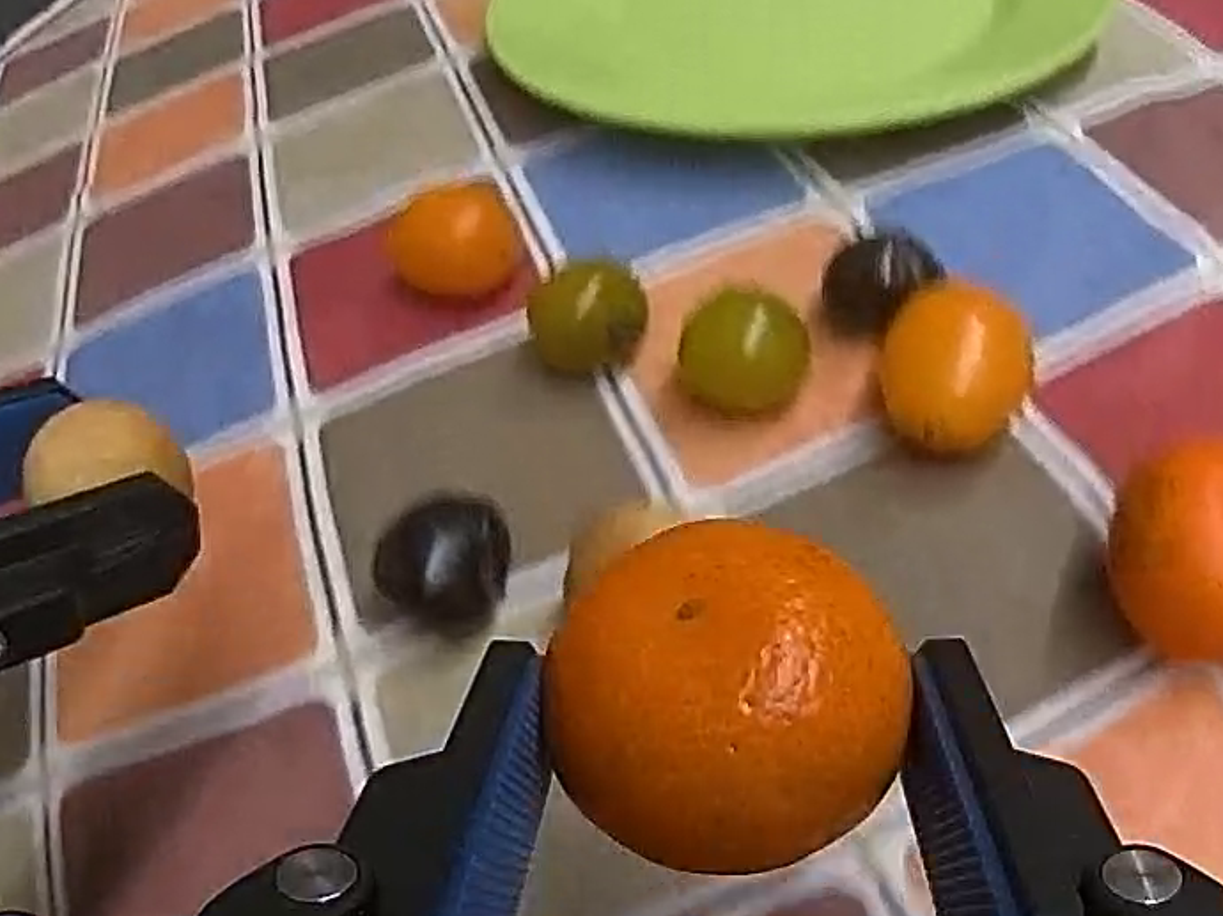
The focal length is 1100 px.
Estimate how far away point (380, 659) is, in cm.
20.5
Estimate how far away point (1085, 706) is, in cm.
18.2
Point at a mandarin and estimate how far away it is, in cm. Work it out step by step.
Position in the image: (724, 684)
Endpoints: (545, 696), (910, 696)
Apparent span = 910 - 545 = 365 px
Actual span ≈ 3.7 cm
Depth = focal length × actual span / apparent span = 1100 × 3.7 / 365 = 11.2 cm
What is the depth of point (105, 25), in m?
0.482
